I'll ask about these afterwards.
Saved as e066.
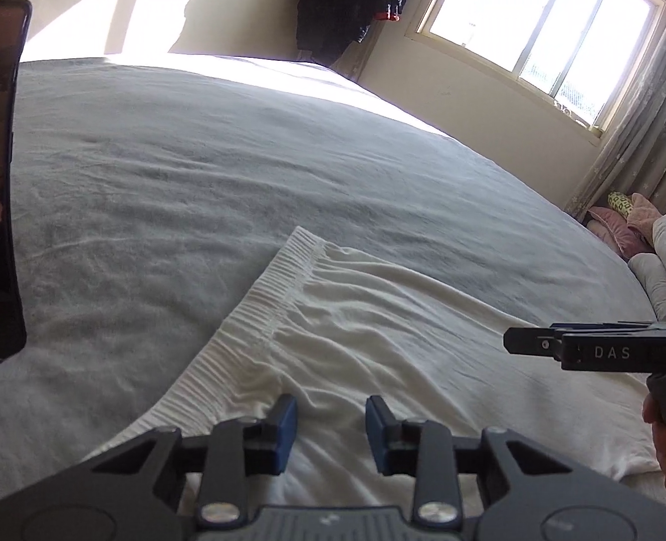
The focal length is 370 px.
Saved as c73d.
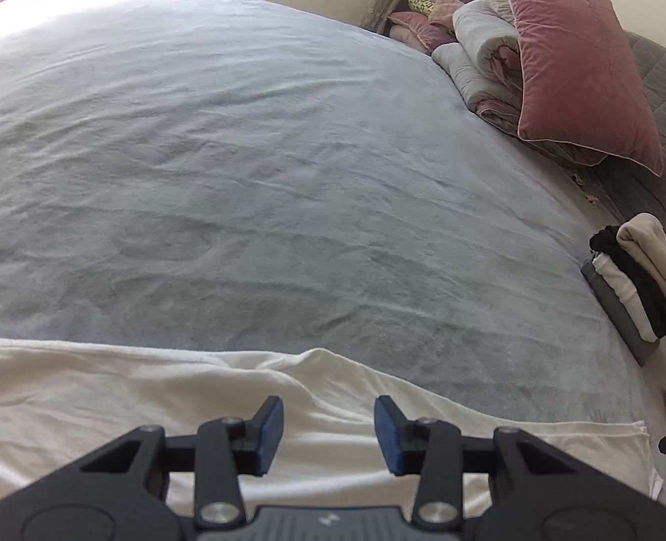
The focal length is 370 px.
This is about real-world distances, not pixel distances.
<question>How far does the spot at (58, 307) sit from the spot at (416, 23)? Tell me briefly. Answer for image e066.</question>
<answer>Estimated: 258.3cm.</answer>
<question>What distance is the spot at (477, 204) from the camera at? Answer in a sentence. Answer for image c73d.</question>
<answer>It's about 42.7cm away.</answer>
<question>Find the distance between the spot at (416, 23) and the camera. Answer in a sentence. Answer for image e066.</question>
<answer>That's 201.3cm.</answer>
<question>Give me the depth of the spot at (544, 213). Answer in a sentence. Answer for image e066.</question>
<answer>The spot at (544, 213) sits about 90.9cm away.</answer>
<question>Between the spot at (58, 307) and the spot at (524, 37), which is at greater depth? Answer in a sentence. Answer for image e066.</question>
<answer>That would be the spot at (524, 37).</answer>
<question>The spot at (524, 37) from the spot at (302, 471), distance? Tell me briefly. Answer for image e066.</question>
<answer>Around 270.0cm.</answer>
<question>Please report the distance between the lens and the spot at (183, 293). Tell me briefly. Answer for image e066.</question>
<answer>About 18.7cm.</answer>
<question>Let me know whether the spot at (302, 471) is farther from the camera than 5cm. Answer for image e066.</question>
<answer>yes</answer>
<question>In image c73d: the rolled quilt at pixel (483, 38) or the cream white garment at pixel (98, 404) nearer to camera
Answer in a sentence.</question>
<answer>The cream white garment is closest.</answer>
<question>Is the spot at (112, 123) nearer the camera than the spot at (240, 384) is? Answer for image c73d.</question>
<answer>no</answer>
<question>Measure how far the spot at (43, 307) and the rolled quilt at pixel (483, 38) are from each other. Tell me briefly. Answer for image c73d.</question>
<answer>Roughly 103.9cm in a straight line.</answer>
